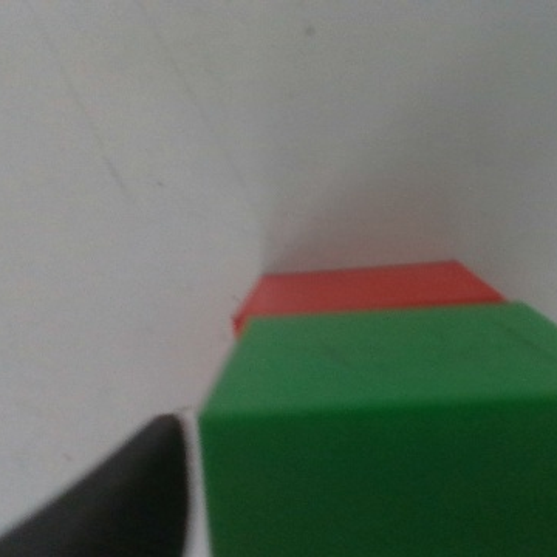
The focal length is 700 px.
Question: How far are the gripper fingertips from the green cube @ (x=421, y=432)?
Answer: Approx. 2 cm.

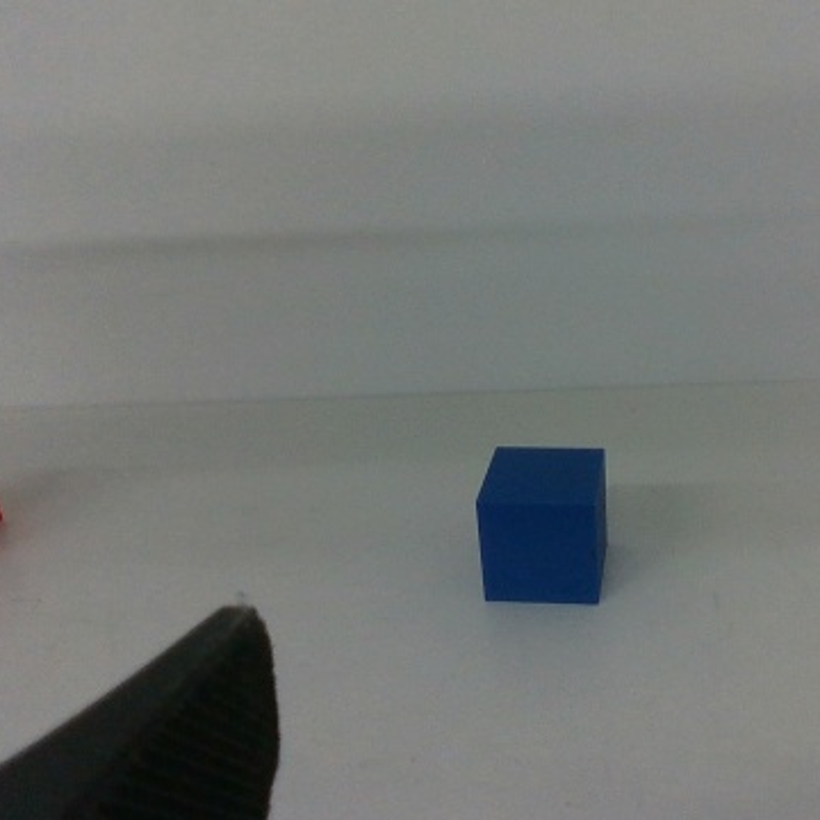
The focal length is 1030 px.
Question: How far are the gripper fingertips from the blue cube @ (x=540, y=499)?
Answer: Approx. 30 cm.

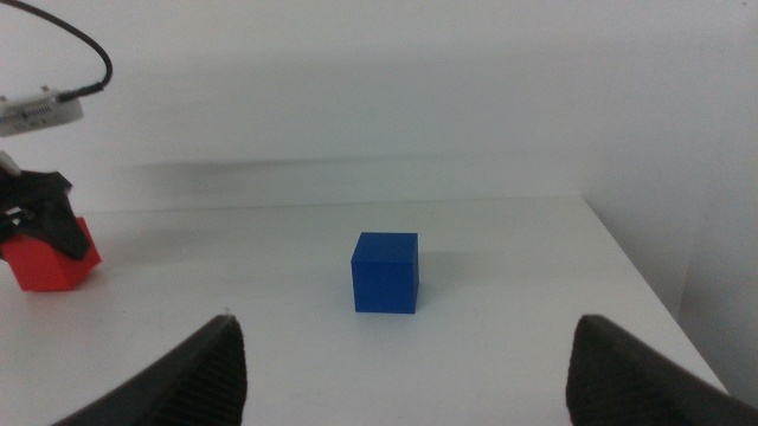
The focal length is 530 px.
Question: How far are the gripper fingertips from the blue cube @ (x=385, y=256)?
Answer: Approx. 31 cm.

